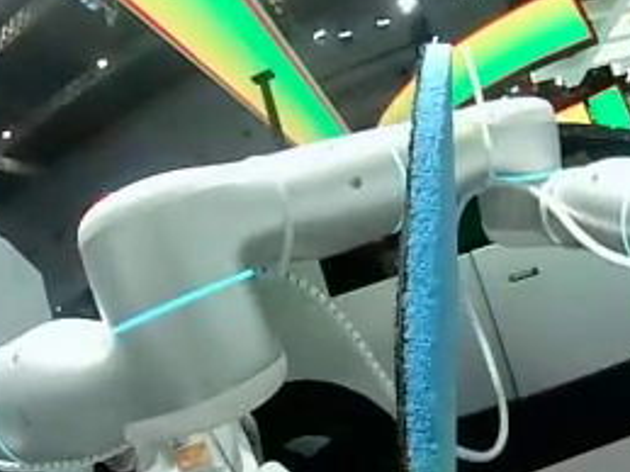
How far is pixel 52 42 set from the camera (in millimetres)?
5420

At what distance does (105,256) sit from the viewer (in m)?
0.363

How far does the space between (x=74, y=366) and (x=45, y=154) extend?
25.691ft

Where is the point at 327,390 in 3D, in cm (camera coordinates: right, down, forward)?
(4.9, 81.6, 267.5)

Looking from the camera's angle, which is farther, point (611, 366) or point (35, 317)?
point (611, 366)

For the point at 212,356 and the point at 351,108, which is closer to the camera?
the point at 212,356

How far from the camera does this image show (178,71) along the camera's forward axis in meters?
6.640

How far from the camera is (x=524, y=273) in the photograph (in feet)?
7.903

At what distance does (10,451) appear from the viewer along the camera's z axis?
381mm

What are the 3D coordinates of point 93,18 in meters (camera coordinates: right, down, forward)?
(-2.756, -2.619, 5.402)

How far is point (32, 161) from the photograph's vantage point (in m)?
6.900

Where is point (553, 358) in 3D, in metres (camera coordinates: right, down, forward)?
(1.196, 0.611, 2.357)

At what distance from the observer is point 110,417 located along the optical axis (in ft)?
1.178

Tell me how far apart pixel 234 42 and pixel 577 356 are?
5608 millimetres

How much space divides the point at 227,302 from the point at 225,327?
1.7cm

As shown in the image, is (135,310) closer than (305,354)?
Yes

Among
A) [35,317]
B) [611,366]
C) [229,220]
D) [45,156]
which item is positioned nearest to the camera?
[229,220]

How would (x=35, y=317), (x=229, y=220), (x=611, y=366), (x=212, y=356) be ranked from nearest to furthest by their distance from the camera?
(x=212, y=356), (x=229, y=220), (x=35, y=317), (x=611, y=366)

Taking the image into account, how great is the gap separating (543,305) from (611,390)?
1.990ft

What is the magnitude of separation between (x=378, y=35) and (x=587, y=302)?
5.476m

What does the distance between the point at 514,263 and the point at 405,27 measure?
5278 millimetres

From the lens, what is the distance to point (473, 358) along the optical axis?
2.449 meters

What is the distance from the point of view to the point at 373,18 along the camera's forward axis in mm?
6700
